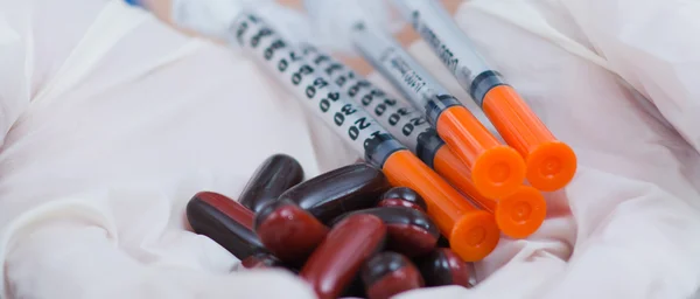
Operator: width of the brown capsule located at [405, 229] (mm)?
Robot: 8
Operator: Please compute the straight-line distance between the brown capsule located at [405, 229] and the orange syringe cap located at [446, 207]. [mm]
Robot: 21
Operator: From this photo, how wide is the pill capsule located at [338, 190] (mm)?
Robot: 8
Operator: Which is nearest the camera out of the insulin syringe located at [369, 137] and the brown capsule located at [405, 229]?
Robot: brown capsule
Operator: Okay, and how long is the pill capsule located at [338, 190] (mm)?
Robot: 20
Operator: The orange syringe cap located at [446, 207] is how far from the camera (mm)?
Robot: 205
